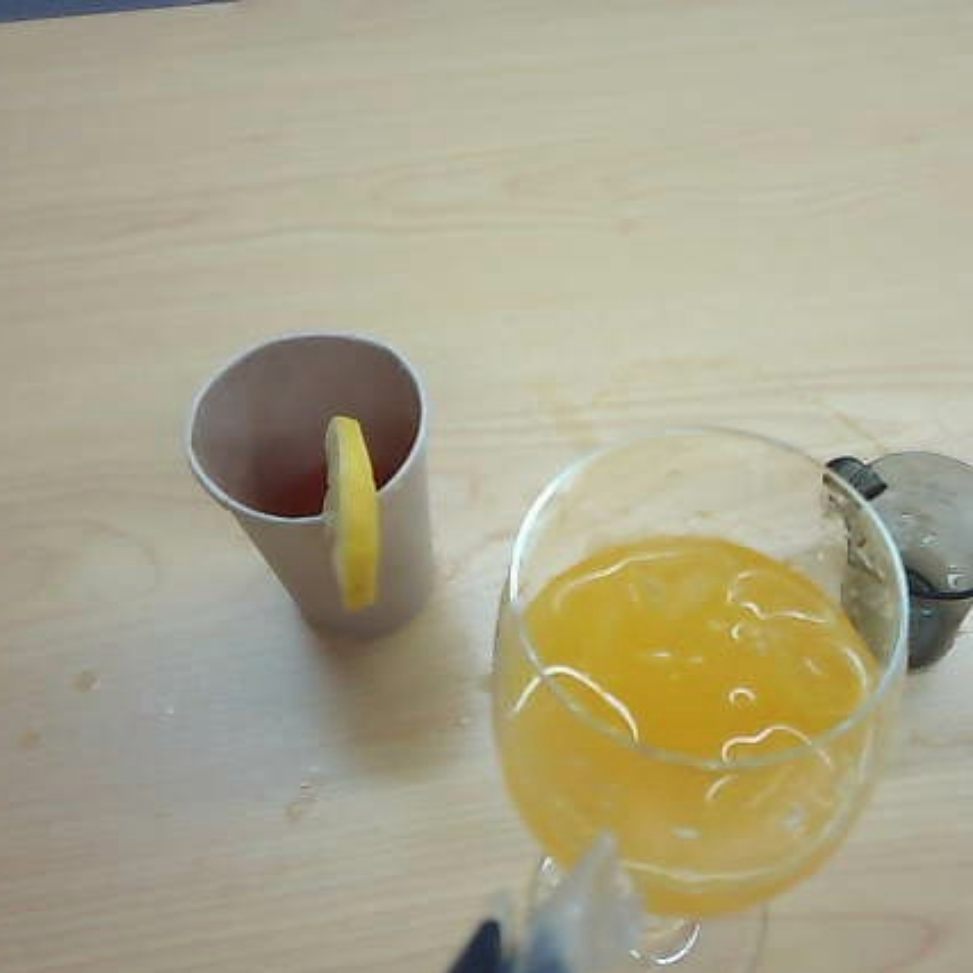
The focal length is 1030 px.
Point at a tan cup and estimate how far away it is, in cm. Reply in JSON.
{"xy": [260, 415], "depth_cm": 34.5}
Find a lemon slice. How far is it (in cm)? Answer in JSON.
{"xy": [352, 507], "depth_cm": 27.0}
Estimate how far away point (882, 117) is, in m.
0.556
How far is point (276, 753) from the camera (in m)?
0.356
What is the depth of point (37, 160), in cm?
52.0
